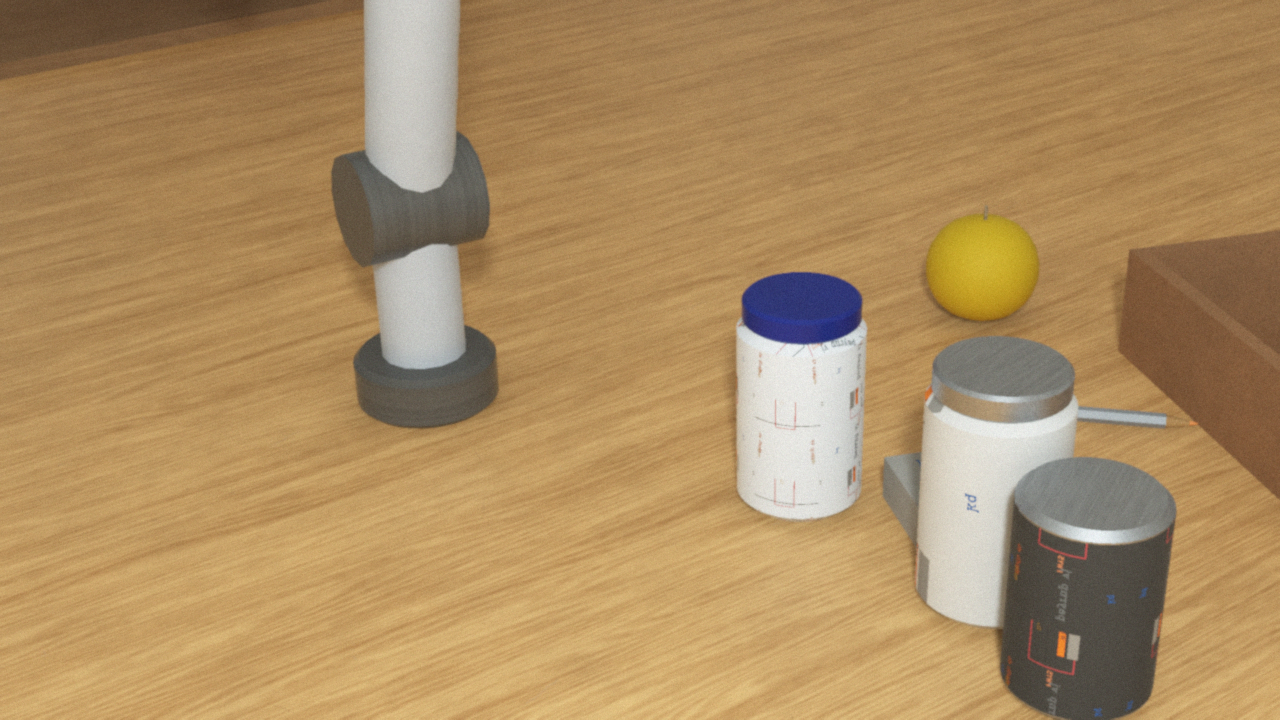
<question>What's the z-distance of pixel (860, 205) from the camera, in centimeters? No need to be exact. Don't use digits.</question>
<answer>one hundred forty-two centimetres</answer>
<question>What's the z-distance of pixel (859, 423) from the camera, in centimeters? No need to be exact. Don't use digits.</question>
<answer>ninety-nine centimetres</answer>
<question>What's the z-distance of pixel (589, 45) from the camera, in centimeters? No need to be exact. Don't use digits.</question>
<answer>one hundred eighty-four centimetres</answer>
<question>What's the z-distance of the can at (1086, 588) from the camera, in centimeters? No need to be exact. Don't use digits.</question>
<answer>eighty centimetres</answer>
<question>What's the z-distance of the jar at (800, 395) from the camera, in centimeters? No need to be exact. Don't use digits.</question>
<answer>ninety-six centimetres</answer>
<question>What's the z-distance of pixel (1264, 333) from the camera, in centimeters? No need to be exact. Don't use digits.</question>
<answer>one hundred nineteen centimetres</answer>
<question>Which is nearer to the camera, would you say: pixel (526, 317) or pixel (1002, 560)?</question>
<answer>pixel (1002, 560)</answer>
